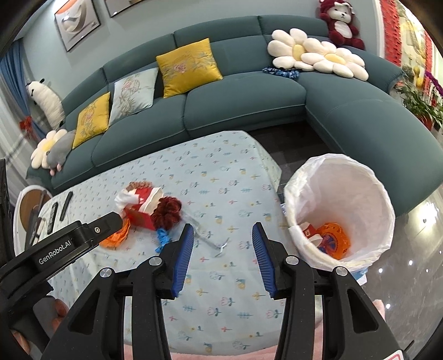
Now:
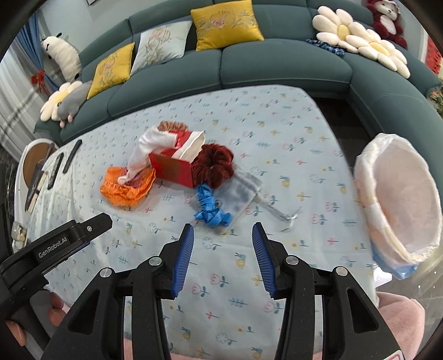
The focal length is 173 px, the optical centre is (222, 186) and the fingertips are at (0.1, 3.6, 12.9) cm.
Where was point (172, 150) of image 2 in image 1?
[139, 205]
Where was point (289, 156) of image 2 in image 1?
[223, 198]
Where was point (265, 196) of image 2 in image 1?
[203, 232]
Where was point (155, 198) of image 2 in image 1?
[132, 240]
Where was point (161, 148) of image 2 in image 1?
[130, 205]
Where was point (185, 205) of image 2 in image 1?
[151, 243]
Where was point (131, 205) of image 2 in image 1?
[116, 245]
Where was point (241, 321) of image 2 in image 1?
[193, 322]
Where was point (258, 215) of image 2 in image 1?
[198, 246]
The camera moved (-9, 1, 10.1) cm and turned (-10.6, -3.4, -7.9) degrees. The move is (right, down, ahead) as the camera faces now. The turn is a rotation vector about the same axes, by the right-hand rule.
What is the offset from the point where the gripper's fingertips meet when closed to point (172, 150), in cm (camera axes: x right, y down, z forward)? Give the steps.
Same point in image 1: (139, 205)
Lens distortion: too large to triangulate
Depth by eye ~ 28.4 cm
Right of the camera ~ -8.6 cm
Down from the camera ~ -6.2 cm
Offset = (right, down, depth) - fingertips = (-8.6, -6.2, 28.4) - (0.1, 3.6, 12.9) = (-8.7, -9.8, 15.5) cm
Would the fingertips close on that exact spot? no
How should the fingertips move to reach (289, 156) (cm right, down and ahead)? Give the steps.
Same point in image 1: (223, 198)
Lens distortion: too large to triangulate
Depth by eye ~ 28.1 cm
Right of the camera ~ 11.6 cm
Down from the camera ~ -5.1 cm
Offset = (right, down, depth) - fingertips = (11.6, -5.1, 28.1) - (0.1, 3.6, 12.9) = (11.5, -8.7, 15.2) cm
Would the fingertips close on that exact spot? no
